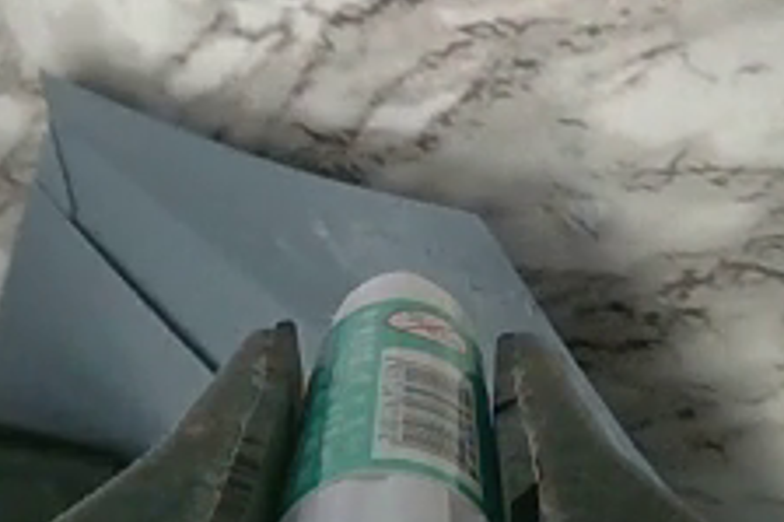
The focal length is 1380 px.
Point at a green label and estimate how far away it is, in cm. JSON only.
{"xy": [400, 397], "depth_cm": 12.5}
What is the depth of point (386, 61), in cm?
25.4
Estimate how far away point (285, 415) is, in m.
0.123
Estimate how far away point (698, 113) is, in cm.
22.3
